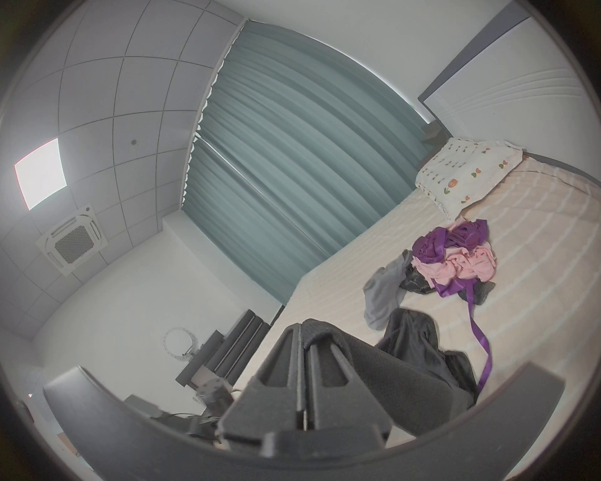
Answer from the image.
[INFO] pixel (x=265, y=301) z-depth (meters): 2.97
[INFO] pixel (x=216, y=362) distance from viewpoint (meters): 1.91
[INFO] camera depth of pixel (x=364, y=184) (meters): 1.46
[INFO] deeper of pixel (x=169, y=240) and pixel (x=188, y=136): pixel (x=169, y=240)
